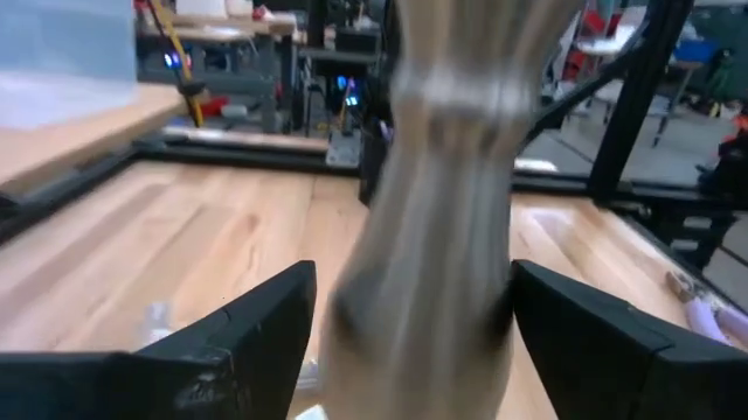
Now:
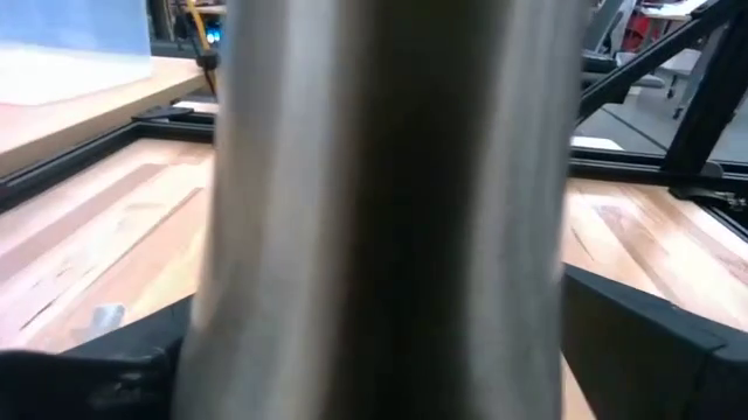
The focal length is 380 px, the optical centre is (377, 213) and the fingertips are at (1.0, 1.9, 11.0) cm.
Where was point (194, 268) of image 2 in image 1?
[216, 271]
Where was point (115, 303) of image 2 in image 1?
[158, 299]
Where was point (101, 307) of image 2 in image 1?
[150, 305]
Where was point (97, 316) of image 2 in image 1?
[148, 312]
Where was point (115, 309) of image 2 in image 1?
[162, 307]
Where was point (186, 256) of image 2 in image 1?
[207, 261]
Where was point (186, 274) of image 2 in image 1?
[211, 276]
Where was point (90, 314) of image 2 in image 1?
[140, 308]
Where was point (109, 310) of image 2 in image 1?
[157, 307]
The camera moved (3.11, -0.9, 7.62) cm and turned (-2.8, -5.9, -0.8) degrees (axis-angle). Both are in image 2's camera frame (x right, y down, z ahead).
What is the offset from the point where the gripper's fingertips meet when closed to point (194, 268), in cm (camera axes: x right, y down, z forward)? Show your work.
Same point in image 1: (216, 271)
Lens distortion: small
Corrected for the turn = (216, 271) rotated by (2.8, 5.9, 0.8) degrees = (261, 248)
Disparity in x = 261 - 194 = 67 px
Pixels from centre = 261 - 377 = -116 px
Depth = (focal length * move right - pixels from centre * move ahead) / disparity = (380 * 3.11 - (-116) * 7.62) / 67 = (1181.8 - (-883.92)) / 67 = 2065.72 / 67 = 30.8 cm
Right of the camera = (x - centre x) * depth / focal length = (194 - 377) * 30.8 / 380 = -14.8 cm
Down from the camera = (y - centre y) * depth / focal length = (268 - 213) * 30.8 / 380 = 4.5 cm
From the fingertips = (right, down, depth) - fingertips = (-14.8, 4.5, 30.8) - (1.0, 1.9, 11.0) = (-15.8, 2.6, 19.8) cm
Is that point where the fingertips would close? no
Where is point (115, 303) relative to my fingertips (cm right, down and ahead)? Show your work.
Same point in image 1: (158, 299)
Lens distortion: small
Corrected for the turn = (158, 299) rotated by (2.8, 5.9, 0.8) degrees = (208, 273)
Disparity in x = 208 - 115 = 93 px
Pixels from centre = 208 - 377 = -169 px
Depth = (focal length * move right - pixels from centre * move ahead) / disparity = (380 * 3.11 - (-169) * 7.62) / 93 = (1181.8 - (-1287.78)) / 93 = 2469.58 / 93 = 26.6 cm
Right of the camera: about -18.6 cm
Down from the camera: about 6.4 cm
From the fingertips = (right, down, depth) - fingertips = (-18.6, 6.4, 26.6) - (1.0, 1.9, 11.0) = (-19.6, 4.5, 15.6) cm
Is that point where the fingertips would close? no
